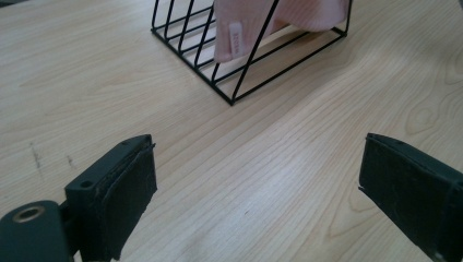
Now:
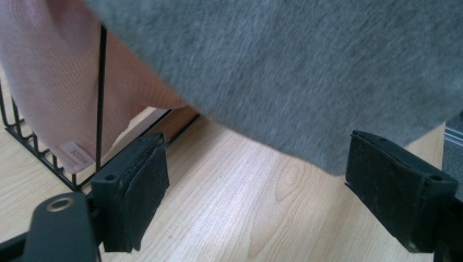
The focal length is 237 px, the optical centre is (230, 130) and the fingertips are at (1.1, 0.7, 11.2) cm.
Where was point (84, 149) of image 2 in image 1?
[244, 35]
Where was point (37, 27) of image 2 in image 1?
out of view
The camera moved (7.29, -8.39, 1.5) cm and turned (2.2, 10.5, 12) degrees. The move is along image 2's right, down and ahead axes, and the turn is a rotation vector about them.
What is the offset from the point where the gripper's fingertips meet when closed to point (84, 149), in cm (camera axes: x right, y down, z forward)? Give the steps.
Match in image 1: (244, 35)
Lens distortion: small
Without the rotation = (244, 35) rotated by (-2.2, -10.5, -12) degrees = (182, 48)
Shift in y = 48 - 149 = -101 px
Pixels from centre = 48 - 130 = -82 px
Depth = (focal length · move down - pixels from centre · move ahead) / shift = (237 · (-8.39) - (-82) · 1.5) / (-101) = (-1988.43 - (-123)) / (-101) = -1865.43 / (-101) = 18.5 cm
Right of the camera = (x - centre x) · depth / focal length = (84 - 230) · 18.5 / 237 = -11.4 cm
Down from the camera = (y - centre y) · depth / focal length = (149 - 130) · 18.5 / 237 = 1.5 cm
From the fingertips = (right, down, depth) - fingertips = (-11.4, 1.5, 18.5) - (1.1, 0.7, 11.2) = (-12.5, 0.8, 7.3) cm
Would closing now pinch that exact spot? no
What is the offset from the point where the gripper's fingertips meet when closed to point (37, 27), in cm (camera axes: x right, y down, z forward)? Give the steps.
Match in image 1: out of view, so can't triangulate
Depth by eye ≈ 11.8 cm
Right of the camera = (x - centre x) · depth / focal length = (37 - 230) · 11.8 / 237 = -9.6 cm
Down from the camera = (y - centre y) · depth / focal length = (27 - 130) · 11.8 / 237 = -5.1 cm
From the fingertips = (right, down, depth) - fingertips = (-9.6, -5.1, 11.8) - (1.1, 0.7, 11.2) = (-10.7, -5.8, 0.6) cm
Would closing now pinch that exact spot? no
